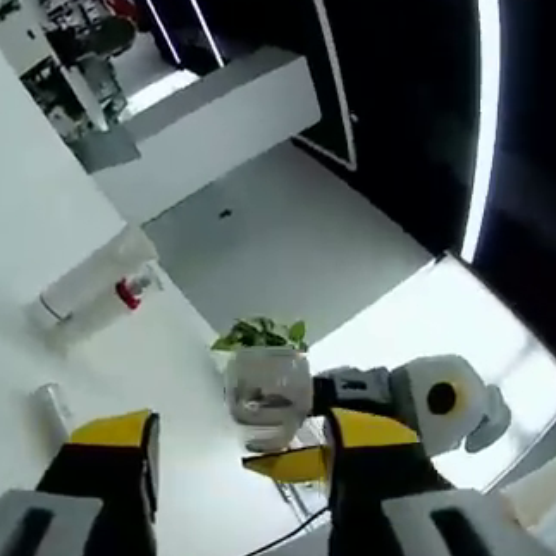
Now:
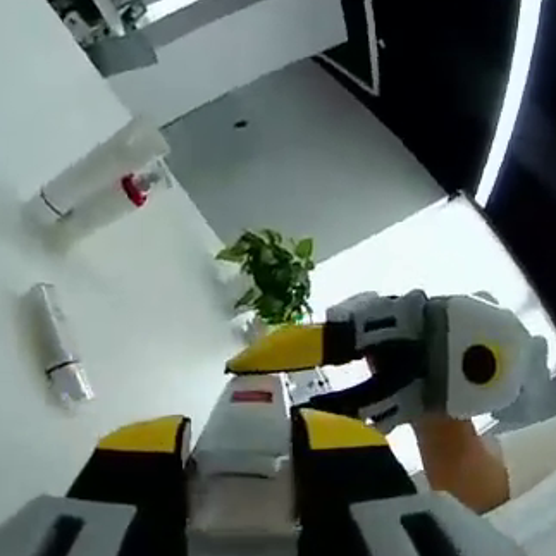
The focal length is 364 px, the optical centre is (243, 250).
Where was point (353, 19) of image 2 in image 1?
[325, 97]
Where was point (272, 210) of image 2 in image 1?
[263, 297]
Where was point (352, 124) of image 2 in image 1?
[333, 202]
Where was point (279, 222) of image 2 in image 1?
[270, 309]
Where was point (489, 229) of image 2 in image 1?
[480, 283]
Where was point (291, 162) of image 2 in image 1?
[278, 246]
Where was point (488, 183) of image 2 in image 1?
[472, 238]
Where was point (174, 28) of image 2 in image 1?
[156, 120]
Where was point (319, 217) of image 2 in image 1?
[307, 298]
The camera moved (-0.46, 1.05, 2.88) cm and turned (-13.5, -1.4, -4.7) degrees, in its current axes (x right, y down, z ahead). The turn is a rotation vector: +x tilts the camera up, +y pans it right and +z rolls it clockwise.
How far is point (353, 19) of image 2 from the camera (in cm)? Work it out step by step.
Match in image 1: (325, 97)
Lens distortion: too large to triangulate
Depth: about 279.3 cm
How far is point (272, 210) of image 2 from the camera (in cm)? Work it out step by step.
Match in image 1: (263, 297)
Lens distortion: small
Without the rotation = (263, 297) rotated by (13.5, 1.4, 4.7) degrees = (272, 213)
Shift in y = 213 - 210 = 3 px, too small to triangulate
Depth: about 309.1 cm
